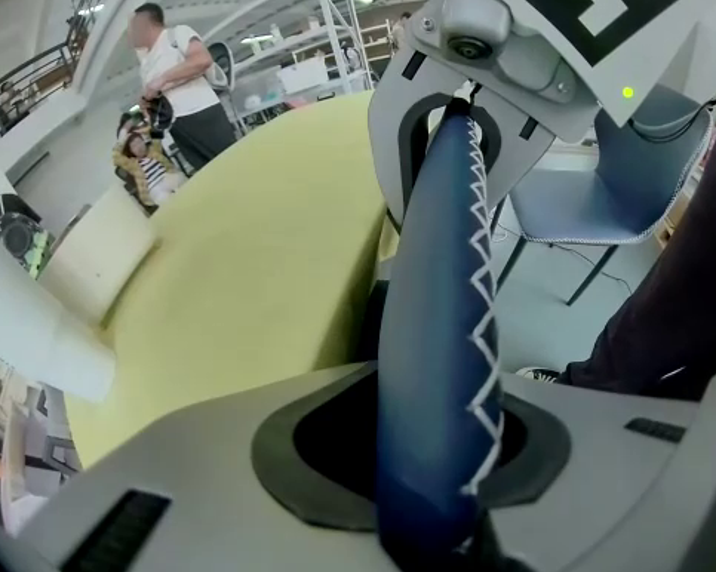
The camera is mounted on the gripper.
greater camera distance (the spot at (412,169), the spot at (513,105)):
The spot at (412,169)
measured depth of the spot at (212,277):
24.1 cm
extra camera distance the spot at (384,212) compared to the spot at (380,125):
10.8 cm
